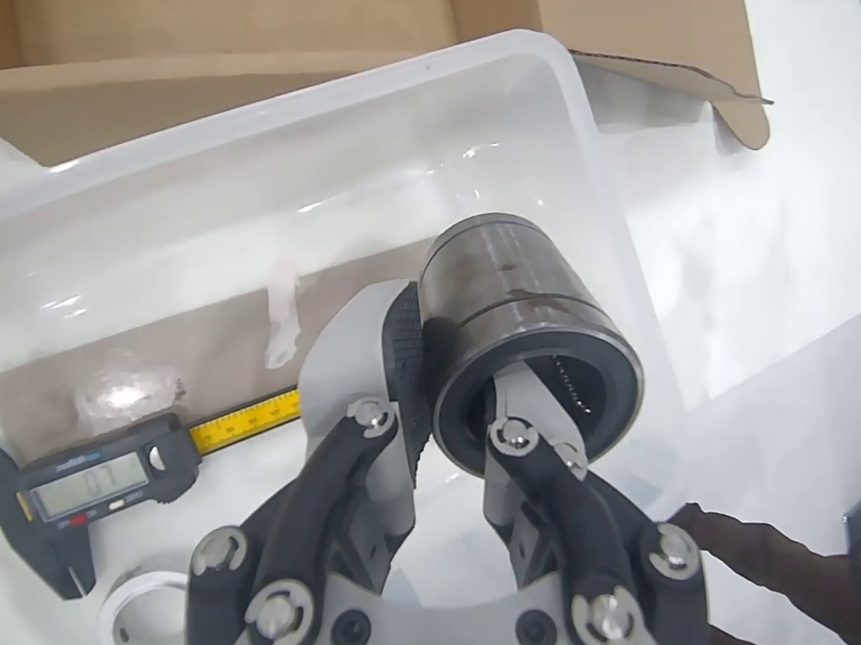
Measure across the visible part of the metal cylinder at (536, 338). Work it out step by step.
Physical size ≈ 5.0 cm
Edges: (424, 351), (615, 329)
Size in the image = sqrt((615 - 424)^2 + (351 - 329)^2) = 192 px
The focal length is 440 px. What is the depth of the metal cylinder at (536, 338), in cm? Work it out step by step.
Depth = focal length * physical size / size in the image = 440 * 5.0 / 192 = 11.5 cm
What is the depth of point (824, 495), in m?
1.57
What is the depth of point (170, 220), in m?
0.19
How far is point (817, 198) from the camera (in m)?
0.38
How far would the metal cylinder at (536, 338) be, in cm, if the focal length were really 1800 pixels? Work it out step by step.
Depth = focal length * physical size / size in the image = 1800 * 5.0 / 192 = 46.9 cm
